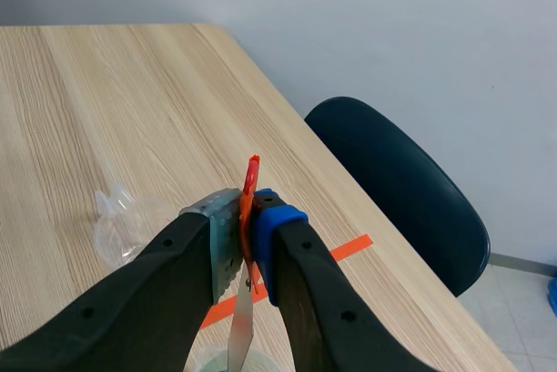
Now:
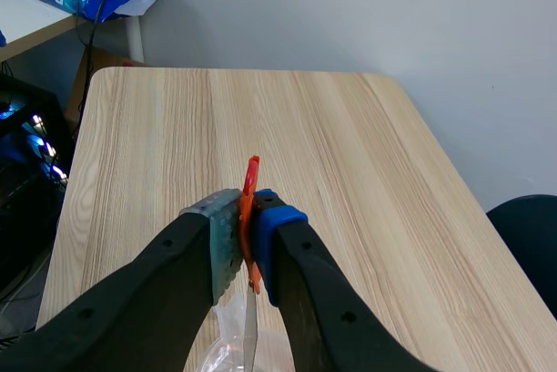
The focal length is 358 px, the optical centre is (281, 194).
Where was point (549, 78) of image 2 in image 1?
[333, 16]
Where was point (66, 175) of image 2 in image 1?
out of view
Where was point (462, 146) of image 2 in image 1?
[287, 79]
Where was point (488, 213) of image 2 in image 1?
[305, 119]
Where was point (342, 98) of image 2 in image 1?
[178, 45]
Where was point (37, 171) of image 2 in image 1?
out of view
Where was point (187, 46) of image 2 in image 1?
[4, 7]
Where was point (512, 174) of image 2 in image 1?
[327, 97]
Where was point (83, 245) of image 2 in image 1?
out of view
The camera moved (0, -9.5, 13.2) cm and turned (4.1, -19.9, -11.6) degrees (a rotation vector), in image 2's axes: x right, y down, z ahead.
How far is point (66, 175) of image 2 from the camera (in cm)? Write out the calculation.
In image 1: out of view, so can't triangulate
Depth by eye ≈ 113.8 cm
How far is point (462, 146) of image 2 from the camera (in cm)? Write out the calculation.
In image 1: (287, 79)
Lens distortion: small
With the camera's turn undone = (287, 79) rotated by (-4.1, 19.9, 11.6) degrees = (438, 116)
Disparity in y = 116 - 146 = -30 px
Pixels from centre = 116 - 194 = -78 px
Depth = (focal length · move down - pixels from centre · move ahead) / disparity = (358 · (-9.5) - (-78) · 13.2) / (-30) = (-3401 - (-1029.6)) / (-30) = -2371.4 / (-30) = 79.0 cm
